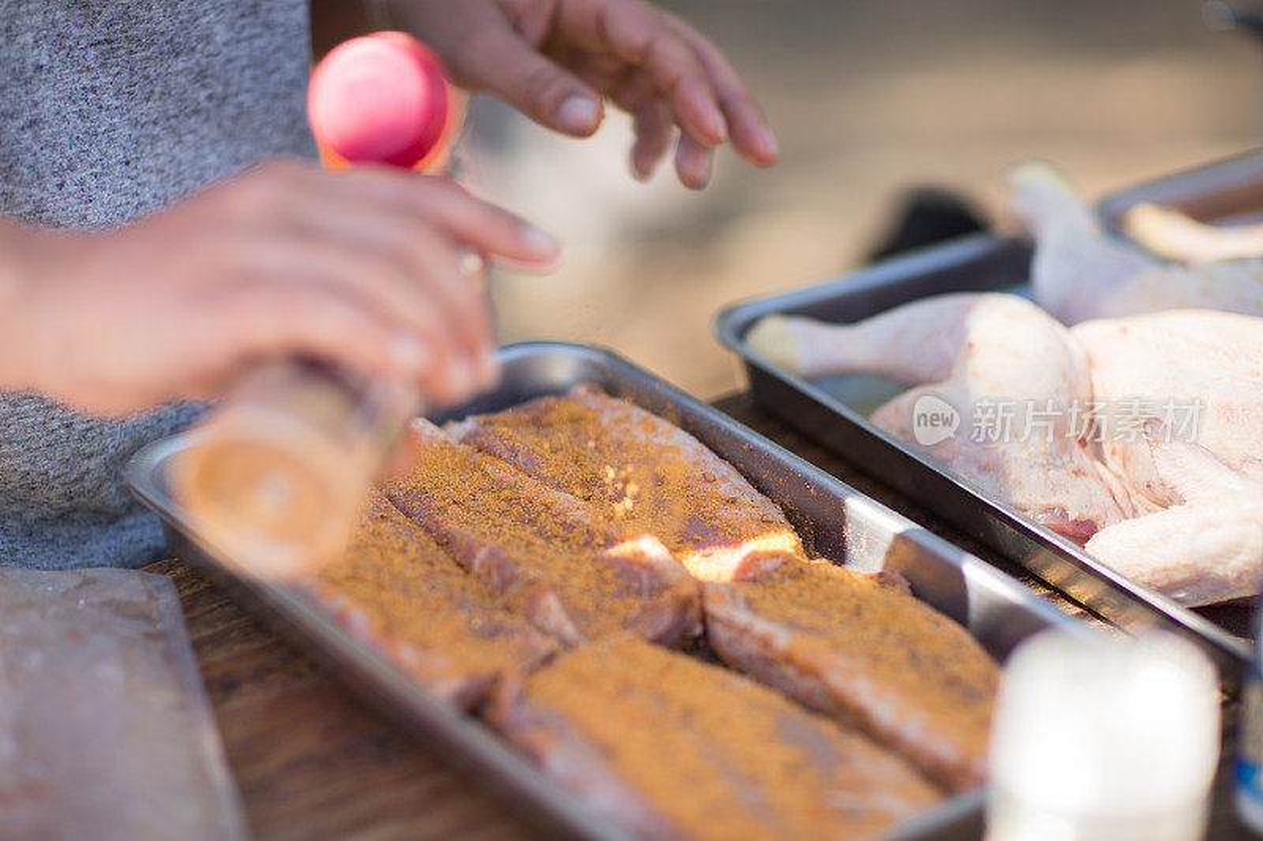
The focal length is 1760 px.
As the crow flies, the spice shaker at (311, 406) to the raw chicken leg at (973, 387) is 34 centimeters.
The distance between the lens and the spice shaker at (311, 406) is 51 centimeters.
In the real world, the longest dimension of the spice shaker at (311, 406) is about 16 centimeters.
